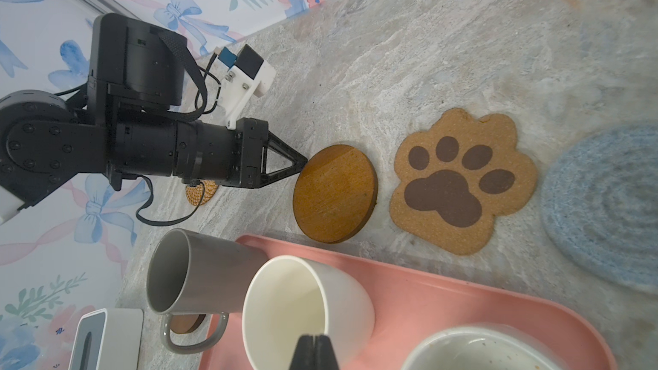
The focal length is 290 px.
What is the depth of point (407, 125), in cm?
30.8
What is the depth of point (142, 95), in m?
0.244
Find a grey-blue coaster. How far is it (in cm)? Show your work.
Pixel: (643, 206)
Edges: (641, 124), (641, 290)
Span in pixels = 290 − 124 = 166 px
Actual span ≈ 10.3 cm
Depth = focal length × actual span ÷ span in pixels = 290 × 10.3 ÷ 166 = 18.0 cm
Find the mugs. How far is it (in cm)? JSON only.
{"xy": [306, 309], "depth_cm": 27.5}
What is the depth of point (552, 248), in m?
0.208
